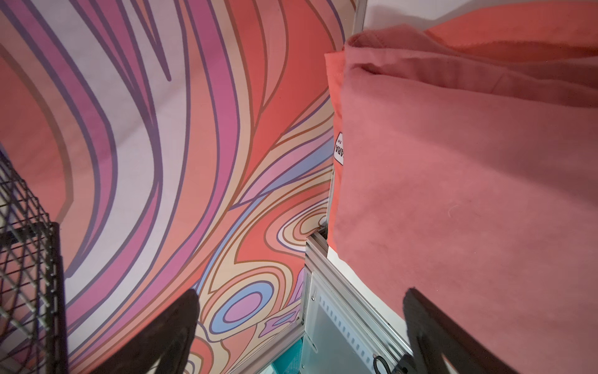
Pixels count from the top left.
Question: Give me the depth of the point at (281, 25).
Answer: About 0.214 m.

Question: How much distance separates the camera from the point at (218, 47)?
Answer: About 0.193 m.

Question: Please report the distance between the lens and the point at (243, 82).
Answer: About 0.218 m.

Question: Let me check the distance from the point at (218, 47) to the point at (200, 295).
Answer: About 0.304 m.

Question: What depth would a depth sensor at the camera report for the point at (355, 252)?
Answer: About 0.270 m.

